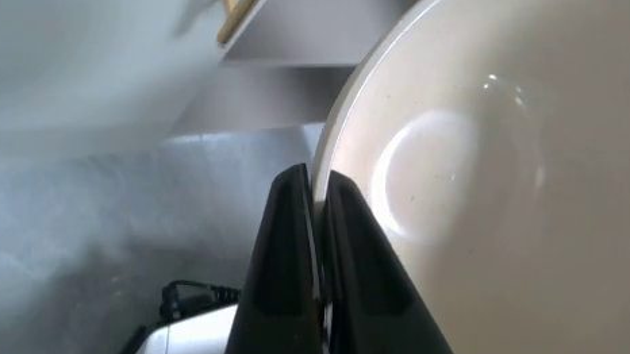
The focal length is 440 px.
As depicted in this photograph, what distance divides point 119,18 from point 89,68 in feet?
0.287

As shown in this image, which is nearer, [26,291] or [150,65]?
[150,65]

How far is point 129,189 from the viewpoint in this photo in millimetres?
812

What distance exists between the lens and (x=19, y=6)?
263mm

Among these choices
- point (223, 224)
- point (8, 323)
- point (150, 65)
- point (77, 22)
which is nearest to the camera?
point (77, 22)

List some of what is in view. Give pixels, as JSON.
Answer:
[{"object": "bowl", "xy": [499, 185]}]

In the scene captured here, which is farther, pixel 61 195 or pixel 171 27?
pixel 61 195

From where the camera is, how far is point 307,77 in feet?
2.843

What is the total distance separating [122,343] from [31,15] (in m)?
0.646

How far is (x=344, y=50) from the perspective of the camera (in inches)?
22.70

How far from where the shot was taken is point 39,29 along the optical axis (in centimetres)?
29.3

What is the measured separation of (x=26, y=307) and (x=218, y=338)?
13.96 inches

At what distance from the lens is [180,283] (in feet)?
2.382

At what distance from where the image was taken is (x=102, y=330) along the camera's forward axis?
739 millimetres

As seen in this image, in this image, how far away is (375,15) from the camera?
617mm

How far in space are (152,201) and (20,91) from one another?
0.470 m

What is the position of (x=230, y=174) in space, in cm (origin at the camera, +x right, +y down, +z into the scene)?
(-18.1, -0.4, 92.3)

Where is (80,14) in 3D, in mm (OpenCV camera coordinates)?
(-158, -109, 289)
